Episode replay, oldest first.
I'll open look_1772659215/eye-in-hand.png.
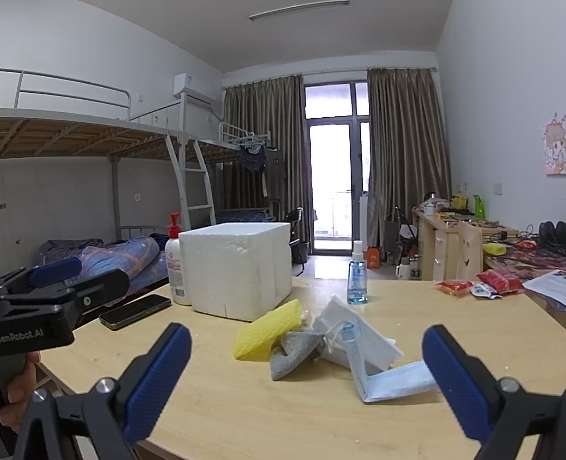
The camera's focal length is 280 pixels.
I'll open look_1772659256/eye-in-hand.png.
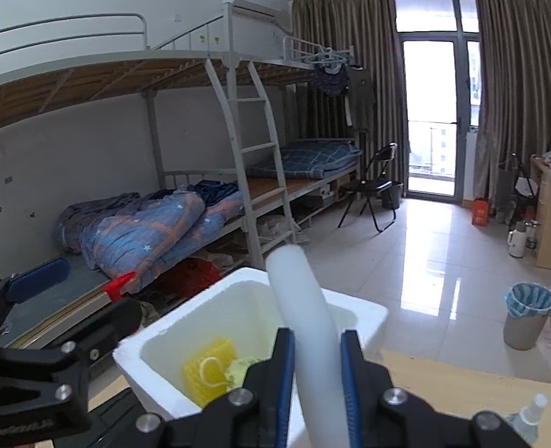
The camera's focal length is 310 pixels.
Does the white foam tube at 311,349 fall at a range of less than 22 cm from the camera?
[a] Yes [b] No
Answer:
a
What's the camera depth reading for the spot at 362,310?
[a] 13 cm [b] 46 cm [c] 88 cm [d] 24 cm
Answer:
d
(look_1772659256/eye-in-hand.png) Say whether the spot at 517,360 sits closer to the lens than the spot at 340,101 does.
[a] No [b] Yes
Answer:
b
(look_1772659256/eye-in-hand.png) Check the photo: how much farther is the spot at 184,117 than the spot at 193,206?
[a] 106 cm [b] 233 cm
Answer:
a
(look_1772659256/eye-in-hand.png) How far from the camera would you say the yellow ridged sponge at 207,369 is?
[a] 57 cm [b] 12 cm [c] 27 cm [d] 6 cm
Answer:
c
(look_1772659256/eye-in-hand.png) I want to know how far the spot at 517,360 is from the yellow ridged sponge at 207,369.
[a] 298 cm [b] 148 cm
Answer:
b
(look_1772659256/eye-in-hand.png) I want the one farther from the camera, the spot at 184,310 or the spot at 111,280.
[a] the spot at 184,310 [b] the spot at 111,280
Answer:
b
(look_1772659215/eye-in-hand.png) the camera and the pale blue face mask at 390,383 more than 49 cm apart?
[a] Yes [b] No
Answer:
b
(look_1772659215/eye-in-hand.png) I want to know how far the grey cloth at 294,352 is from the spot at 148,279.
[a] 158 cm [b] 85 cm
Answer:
a
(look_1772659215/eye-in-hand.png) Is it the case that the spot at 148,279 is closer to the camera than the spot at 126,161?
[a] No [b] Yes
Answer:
b
